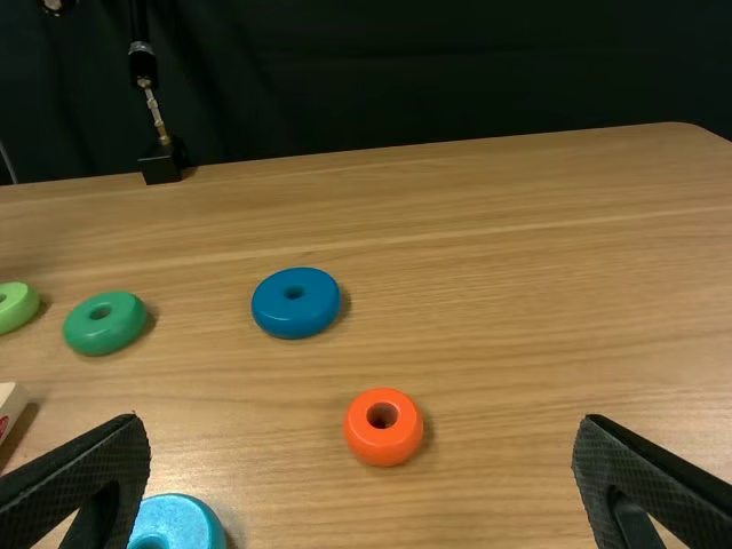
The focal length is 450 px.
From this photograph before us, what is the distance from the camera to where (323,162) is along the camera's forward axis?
0.579 m

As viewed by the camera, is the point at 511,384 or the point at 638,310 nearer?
the point at 511,384

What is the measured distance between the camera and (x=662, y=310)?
1.036 ft

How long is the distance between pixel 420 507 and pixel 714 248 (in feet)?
1.102

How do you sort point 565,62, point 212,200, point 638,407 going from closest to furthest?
1. point 638,407
2. point 212,200
3. point 565,62

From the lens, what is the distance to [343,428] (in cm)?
26.0

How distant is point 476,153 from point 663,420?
0.396 metres

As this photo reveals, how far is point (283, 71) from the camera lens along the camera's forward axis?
0.637 m

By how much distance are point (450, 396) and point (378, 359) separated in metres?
0.055

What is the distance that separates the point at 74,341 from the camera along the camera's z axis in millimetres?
318

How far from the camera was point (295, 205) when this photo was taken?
19.25 inches

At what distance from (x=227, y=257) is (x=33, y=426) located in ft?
0.643

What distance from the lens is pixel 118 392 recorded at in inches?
11.61

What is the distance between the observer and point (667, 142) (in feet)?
1.792

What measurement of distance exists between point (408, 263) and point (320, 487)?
20.6cm

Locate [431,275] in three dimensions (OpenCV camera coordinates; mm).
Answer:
(61, -1, 370)

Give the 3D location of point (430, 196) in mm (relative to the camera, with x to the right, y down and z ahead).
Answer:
(78, -87, 482)

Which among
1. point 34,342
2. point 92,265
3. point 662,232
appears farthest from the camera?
point 92,265

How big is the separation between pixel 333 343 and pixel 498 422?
122mm

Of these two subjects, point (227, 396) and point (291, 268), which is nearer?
point (227, 396)

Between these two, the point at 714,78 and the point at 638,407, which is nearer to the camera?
the point at 638,407

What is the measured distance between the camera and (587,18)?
58.8cm

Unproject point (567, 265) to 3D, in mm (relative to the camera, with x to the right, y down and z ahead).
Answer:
(173, -9, 365)
